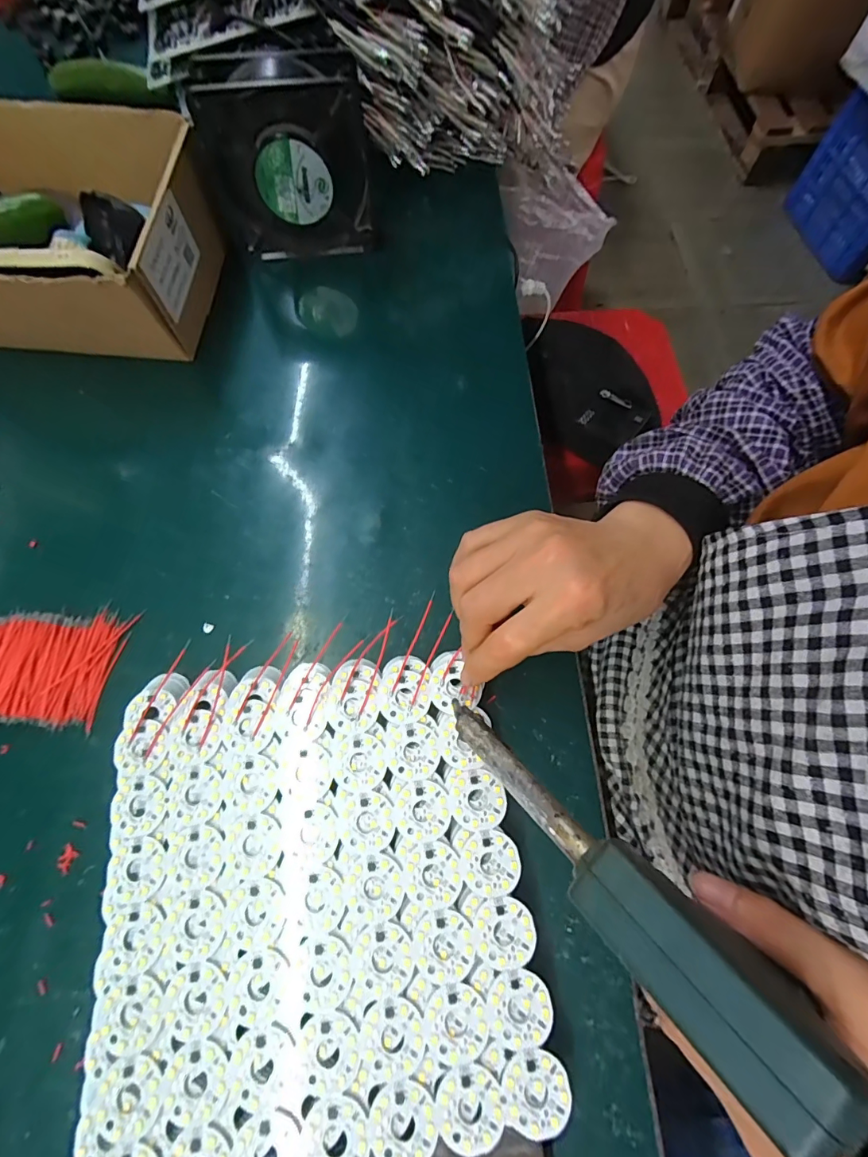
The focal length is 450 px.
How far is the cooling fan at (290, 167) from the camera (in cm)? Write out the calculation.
Edges: (278, 50), (278, 260)
Physical span: about 17.5 cm
Span in pixels = 260 - 50 = 210 px
Distance from the camera = focal length * physical span / span in pixels = 450 * 17.5 / 210 = 37.5 cm
